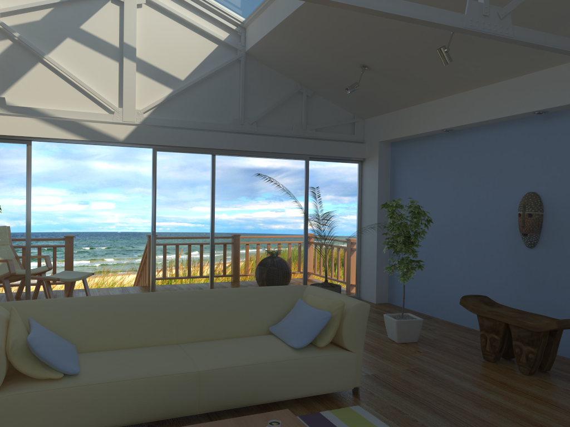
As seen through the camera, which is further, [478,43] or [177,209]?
[177,209]

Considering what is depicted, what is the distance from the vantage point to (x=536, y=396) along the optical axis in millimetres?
3443

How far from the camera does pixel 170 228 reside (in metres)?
5.92

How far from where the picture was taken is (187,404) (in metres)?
2.85

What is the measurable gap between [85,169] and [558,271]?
10.3m

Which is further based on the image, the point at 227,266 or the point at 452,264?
the point at 227,266

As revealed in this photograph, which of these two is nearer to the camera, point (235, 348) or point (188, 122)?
point (235, 348)

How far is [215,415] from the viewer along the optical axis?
120 inches

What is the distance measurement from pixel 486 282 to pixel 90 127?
461 cm

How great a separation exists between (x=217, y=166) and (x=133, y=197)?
658cm

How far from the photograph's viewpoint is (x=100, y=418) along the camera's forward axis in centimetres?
266

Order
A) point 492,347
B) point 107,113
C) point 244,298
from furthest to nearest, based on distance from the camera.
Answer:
point 107,113
point 492,347
point 244,298

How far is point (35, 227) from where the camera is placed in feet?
36.6

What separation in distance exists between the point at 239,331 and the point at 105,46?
3799 millimetres

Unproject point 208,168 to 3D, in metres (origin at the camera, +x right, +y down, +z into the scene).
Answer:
(-0.95, -0.55, 6.10)

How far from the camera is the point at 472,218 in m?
5.40

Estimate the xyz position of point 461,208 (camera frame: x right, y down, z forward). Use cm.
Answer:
(198, -5, 554)

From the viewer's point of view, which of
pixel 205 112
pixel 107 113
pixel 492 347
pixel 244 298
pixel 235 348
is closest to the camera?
pixel 235 348

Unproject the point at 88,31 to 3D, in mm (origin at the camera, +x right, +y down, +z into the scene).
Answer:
(-2207, -2045, 5536)

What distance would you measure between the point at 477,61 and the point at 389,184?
2.40m

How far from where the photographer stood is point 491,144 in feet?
16.9

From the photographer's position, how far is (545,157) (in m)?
4.58

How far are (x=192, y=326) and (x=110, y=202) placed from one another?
9.15m
